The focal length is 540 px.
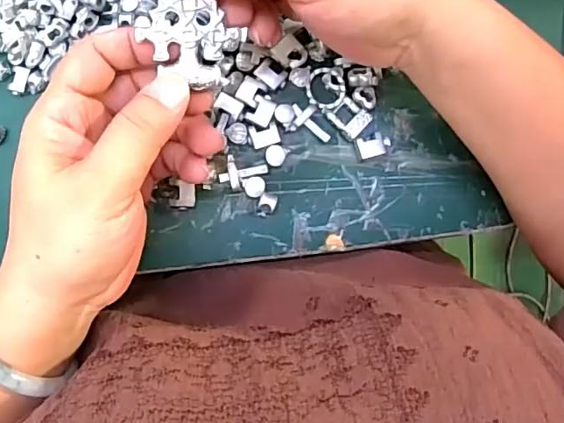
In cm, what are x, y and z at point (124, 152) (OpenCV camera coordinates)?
(-5.5, -2.1, 18.4)

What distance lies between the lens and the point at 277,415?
0.176 m

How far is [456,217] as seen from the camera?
0.925 ft

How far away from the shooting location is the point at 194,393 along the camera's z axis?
0.186 meters

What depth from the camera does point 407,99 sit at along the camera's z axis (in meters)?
0.278

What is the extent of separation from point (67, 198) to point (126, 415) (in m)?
0.081

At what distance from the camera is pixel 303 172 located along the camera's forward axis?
0.902 ft

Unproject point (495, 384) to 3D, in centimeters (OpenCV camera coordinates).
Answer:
(8.2, 6.0, 18.0)

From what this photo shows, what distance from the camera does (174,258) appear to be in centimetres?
27.4

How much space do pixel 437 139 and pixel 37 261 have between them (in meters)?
0.208

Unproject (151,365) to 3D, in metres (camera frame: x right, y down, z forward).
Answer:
(-0.049, 0.060, 0.197)

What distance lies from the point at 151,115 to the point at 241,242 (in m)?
0.101

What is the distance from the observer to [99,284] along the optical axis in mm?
196

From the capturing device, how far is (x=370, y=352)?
0.196 metres

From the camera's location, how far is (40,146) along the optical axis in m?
0.189
